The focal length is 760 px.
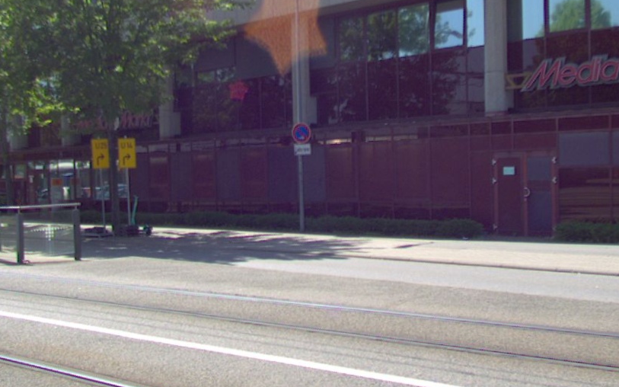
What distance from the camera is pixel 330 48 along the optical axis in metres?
26.9

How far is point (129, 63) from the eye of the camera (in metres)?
23.4

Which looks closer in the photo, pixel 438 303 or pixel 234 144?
pixel 438 303

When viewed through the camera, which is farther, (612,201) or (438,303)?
(612,201)

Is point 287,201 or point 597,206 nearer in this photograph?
point 597,206

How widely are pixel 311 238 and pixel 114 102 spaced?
24.3ft

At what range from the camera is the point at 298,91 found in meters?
26.9

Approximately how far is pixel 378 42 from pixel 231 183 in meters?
7.02

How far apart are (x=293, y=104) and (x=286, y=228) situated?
16.1 ft

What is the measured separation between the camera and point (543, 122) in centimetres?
1991

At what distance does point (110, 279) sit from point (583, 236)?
12.1m

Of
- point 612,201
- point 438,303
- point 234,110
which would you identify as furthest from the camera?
point 234,110

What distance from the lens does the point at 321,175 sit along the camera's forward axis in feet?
80.0

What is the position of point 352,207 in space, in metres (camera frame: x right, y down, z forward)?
(1.35, 0.43, 23.71)

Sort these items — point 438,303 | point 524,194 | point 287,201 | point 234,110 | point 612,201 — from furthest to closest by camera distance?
1. point 234,110
2. point 287,201
3. point 524,194
4. point 612,201
5. point 438,303

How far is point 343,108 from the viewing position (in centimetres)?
2665

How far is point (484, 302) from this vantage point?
7.85m

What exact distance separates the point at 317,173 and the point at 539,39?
769cm

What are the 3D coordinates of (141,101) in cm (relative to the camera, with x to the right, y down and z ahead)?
(-461, -246, 2077)

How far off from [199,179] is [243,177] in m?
2.22

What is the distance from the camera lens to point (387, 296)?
27.9 ft

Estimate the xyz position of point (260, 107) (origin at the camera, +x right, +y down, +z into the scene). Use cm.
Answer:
(-190, -320, 2917)

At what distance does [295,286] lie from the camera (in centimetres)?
967
